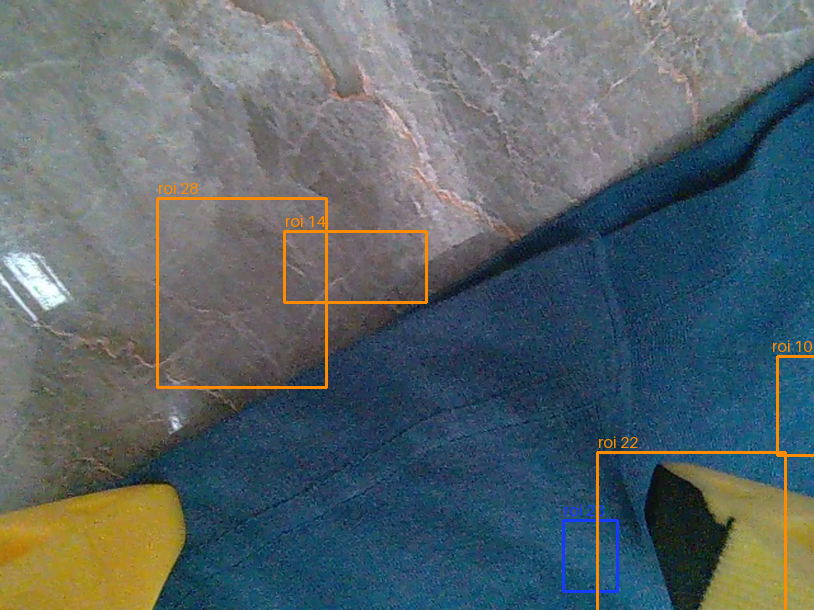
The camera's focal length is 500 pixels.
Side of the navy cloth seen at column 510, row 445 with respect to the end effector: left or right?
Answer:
right
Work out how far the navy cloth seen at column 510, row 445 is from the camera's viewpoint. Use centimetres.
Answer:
9.0
